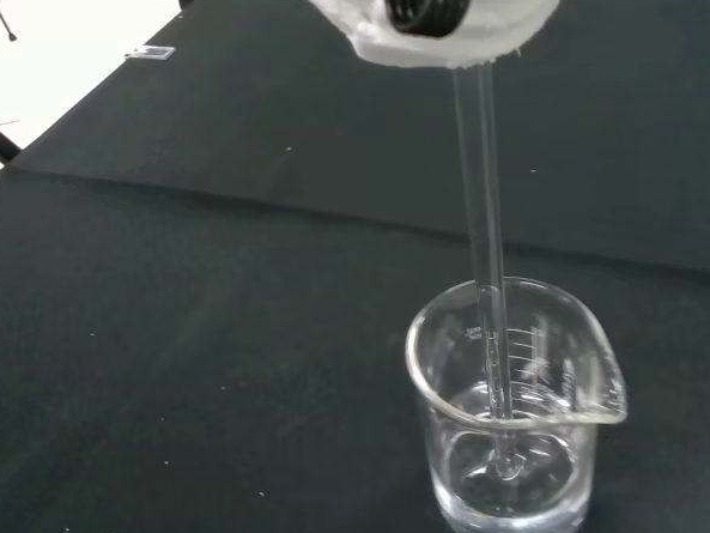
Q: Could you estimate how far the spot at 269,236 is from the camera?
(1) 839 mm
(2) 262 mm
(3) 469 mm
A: 3
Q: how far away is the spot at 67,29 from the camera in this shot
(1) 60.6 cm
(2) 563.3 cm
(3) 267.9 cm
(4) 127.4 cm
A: 3
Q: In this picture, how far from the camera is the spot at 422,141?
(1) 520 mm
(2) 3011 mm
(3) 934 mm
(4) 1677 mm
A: 1
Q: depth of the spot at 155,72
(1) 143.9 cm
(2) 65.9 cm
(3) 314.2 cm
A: 2
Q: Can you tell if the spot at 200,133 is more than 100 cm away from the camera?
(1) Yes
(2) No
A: 2
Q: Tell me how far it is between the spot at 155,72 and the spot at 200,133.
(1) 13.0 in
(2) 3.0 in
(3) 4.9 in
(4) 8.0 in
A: 3
